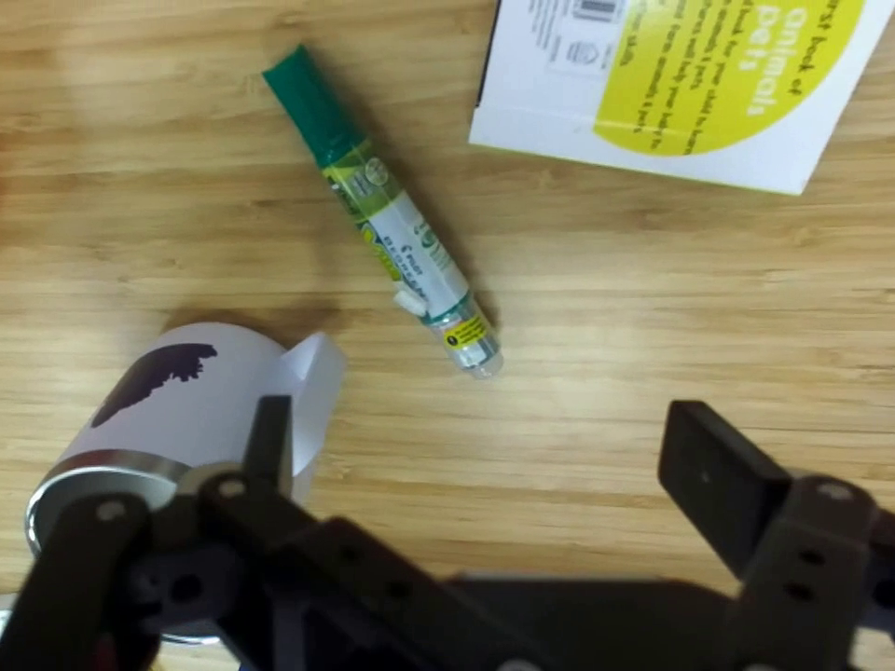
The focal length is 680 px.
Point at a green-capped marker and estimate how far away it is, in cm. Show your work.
Pixel: (392, 219)
Endpoints: (279, 61), (489, 376)
Apparent span = sqrt((489 - 279)**2 + (376 - 61)**2) = 379 px
True span ~ 13.6 cm
Depth = focal length * true span / apparent span = 680 * 13.6 / 379 = 24.4 cm
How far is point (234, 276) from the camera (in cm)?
28.4
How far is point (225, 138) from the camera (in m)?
0.251
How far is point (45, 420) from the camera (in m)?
0.352
